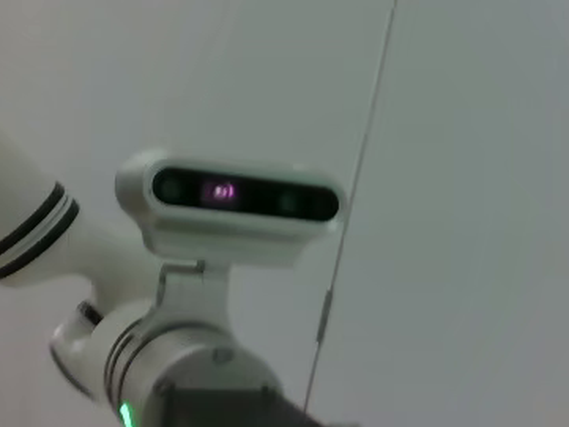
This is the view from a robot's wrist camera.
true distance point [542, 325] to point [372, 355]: 13.9 cm
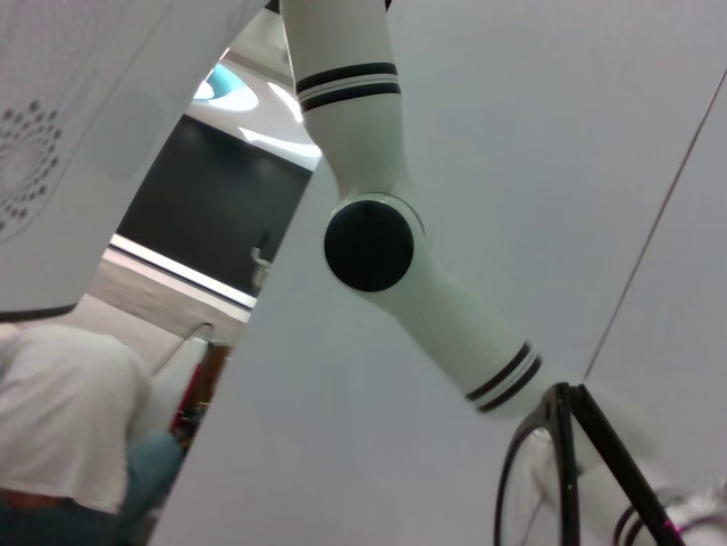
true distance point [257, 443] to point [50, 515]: 81.8 cm
